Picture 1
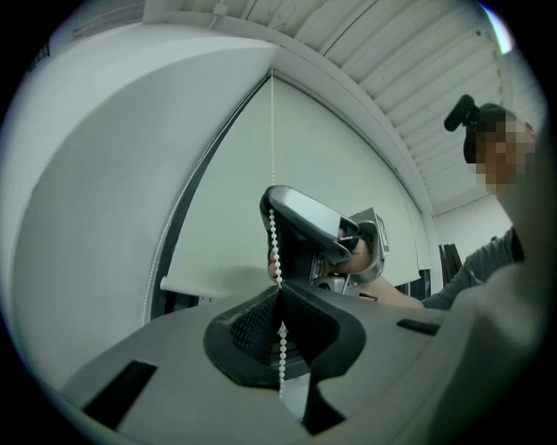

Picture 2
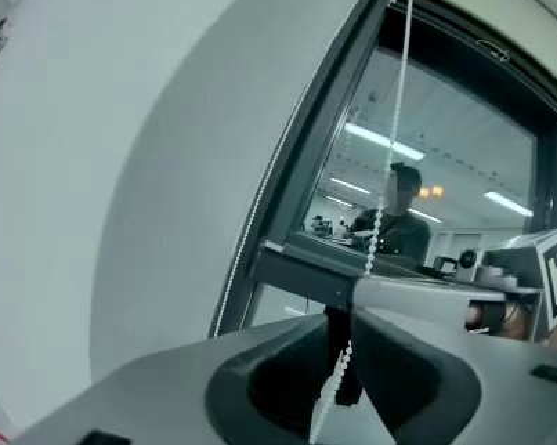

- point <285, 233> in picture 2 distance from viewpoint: 14.6 in
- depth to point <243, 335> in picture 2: 3.2 in
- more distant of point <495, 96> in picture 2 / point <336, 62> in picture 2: point <495, 96> in picture 2
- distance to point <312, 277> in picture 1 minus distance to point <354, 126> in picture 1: -27.9 in
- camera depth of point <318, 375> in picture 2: 3.5 in
